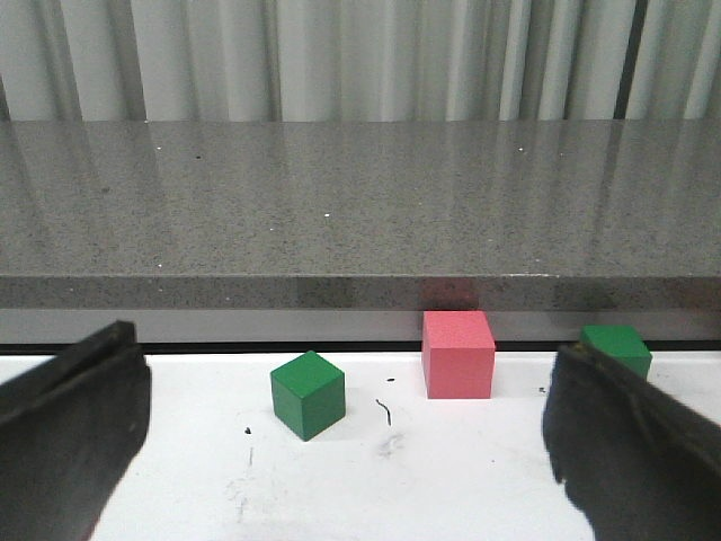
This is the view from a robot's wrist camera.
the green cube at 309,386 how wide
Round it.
Probably around 7 centimetres.

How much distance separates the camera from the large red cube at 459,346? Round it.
50 centimetres.

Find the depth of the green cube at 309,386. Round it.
The green cube at 309,386 sits about 47 centimetres away.

